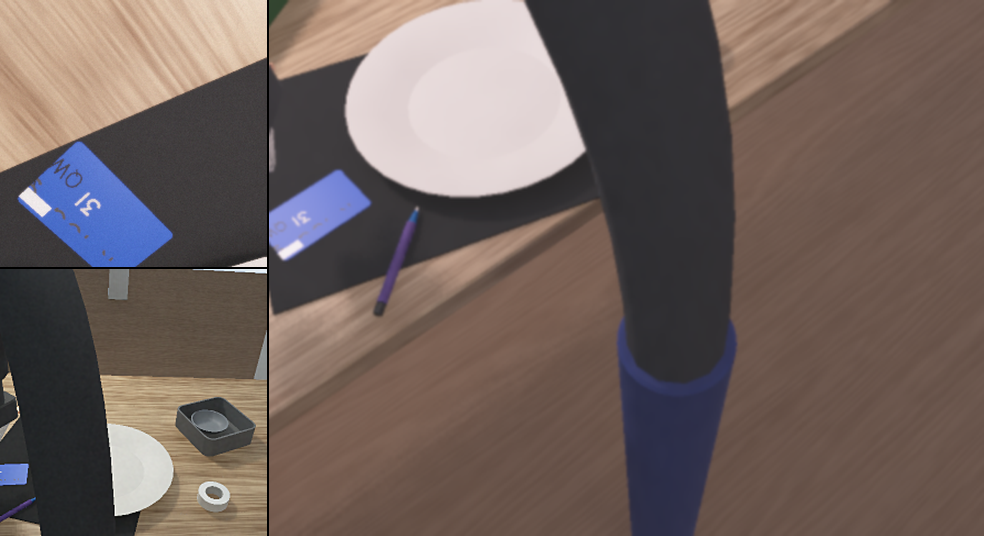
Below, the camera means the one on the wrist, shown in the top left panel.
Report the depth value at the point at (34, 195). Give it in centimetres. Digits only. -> 16.2
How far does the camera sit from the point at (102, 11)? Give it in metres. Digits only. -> 0.149
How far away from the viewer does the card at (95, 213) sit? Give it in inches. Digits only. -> 6.6
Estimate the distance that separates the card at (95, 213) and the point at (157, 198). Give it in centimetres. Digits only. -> 4.0
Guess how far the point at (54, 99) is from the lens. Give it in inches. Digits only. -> 6.1
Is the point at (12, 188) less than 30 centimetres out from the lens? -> yes
